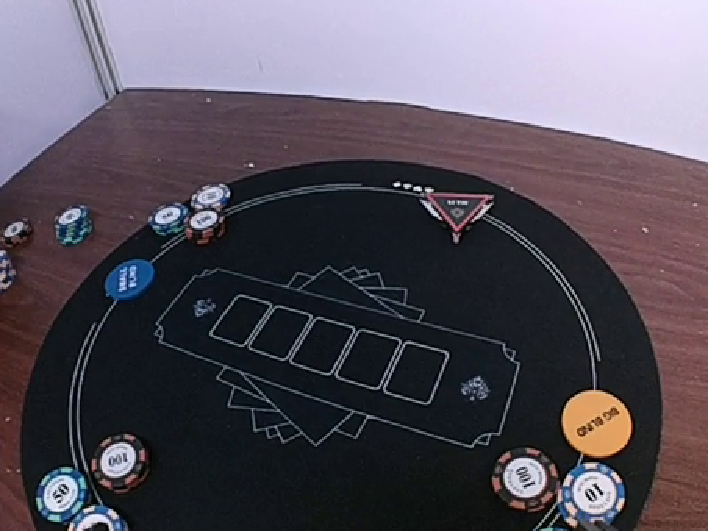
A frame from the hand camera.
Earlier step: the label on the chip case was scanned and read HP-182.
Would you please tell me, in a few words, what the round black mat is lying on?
A brown wooden table

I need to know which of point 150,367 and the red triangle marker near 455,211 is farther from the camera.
red triangle marker near 455,211

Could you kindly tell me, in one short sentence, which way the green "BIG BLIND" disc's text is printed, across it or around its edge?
The "BIG BLIND" disc is orange, not green, and its text runs across it.

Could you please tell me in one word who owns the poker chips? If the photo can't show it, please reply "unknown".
Unknown

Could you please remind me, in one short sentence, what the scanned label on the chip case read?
The label on the chip case read HP-182.

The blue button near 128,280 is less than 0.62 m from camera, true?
Yep.

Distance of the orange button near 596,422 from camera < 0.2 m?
Nope.

